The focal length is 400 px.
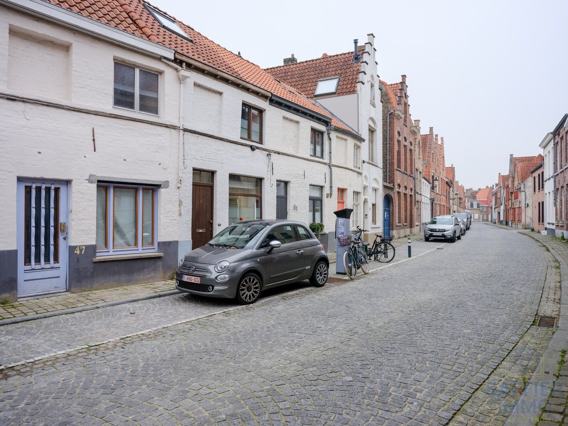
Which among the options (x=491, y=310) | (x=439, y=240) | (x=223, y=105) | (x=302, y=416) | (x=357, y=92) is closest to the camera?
(x=302, y=416)

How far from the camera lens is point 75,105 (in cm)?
873

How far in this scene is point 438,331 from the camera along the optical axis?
6047mm

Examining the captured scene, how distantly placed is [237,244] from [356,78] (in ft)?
54.5

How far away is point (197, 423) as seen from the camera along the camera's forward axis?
343cm

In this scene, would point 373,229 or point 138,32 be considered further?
point 373,229

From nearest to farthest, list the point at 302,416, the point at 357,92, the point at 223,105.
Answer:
the point at 302,416 < the point at 223,105 < the point at 357,92

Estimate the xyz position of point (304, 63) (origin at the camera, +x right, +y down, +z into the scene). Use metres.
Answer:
(1.25, -9.22, 24.67)

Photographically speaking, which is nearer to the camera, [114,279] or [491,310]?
[491,310]

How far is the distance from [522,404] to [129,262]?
853cm

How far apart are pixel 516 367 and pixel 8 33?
10259 mm

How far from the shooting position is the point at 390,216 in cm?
2733

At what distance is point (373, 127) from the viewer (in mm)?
24016

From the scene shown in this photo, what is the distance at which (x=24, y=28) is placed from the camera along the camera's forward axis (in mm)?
8008

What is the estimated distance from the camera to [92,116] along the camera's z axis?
9.05 metres

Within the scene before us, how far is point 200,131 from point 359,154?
39.8 feet

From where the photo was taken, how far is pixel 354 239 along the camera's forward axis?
1233cm

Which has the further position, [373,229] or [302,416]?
[373,229]

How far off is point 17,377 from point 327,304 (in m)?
5.22

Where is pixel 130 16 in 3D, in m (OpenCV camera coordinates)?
(-4.14, -5.31, 10.83)

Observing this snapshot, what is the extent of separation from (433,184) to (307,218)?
39142 millimetres

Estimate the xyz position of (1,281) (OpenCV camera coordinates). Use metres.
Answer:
(-5.36, 1.30, 7.59)

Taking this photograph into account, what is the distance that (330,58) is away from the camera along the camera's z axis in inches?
963
